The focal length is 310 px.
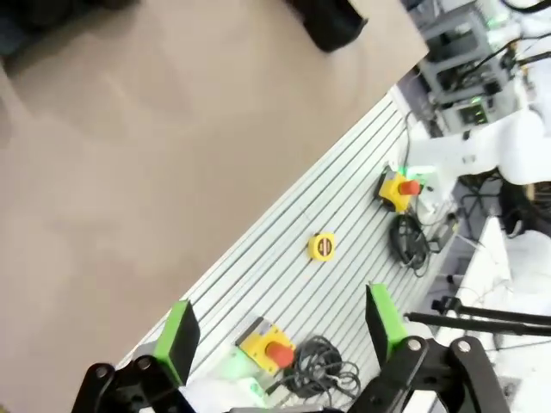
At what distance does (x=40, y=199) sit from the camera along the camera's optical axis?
0.289 metres

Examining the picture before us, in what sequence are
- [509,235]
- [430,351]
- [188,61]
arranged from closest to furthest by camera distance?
[430,351] < [188,61] < [509,235]

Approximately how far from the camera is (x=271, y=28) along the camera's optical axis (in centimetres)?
46.8

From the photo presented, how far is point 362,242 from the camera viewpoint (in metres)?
0.742

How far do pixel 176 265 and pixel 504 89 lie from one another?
265.4 cm

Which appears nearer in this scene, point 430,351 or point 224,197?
point 430,351

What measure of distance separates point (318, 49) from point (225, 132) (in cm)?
26.1

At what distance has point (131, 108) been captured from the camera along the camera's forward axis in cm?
35.1

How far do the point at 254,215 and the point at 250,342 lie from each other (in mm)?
249

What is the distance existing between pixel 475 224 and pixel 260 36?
305.9 cm

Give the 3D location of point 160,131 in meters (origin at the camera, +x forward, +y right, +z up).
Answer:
(0.371, -0.148, 0.102)

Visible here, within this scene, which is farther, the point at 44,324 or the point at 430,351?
the point at 44,324

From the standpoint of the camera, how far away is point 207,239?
399mm

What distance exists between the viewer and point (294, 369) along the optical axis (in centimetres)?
59.5

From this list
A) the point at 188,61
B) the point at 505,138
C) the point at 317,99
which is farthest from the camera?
the point at 505,138

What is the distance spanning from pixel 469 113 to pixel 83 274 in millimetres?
2920

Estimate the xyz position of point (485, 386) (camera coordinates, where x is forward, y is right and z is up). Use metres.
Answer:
(0.067, 0.061, -0.052)

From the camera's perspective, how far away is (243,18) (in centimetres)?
44.1

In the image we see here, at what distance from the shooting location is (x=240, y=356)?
553 millimetres

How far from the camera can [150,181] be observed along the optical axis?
0.363 metres

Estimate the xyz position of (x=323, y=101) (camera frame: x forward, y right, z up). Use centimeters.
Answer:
(51.7, 8.1, 19.1)

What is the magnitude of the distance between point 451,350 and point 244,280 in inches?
20.18
